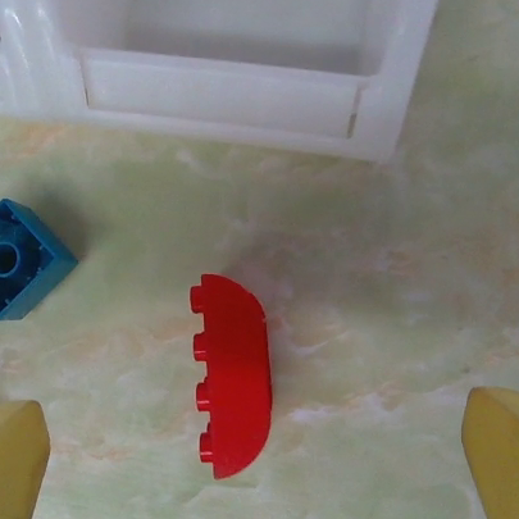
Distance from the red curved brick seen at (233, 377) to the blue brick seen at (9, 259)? 0.096 m.
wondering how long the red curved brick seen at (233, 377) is 0.060 m.
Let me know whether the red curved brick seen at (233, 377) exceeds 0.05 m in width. Nope.
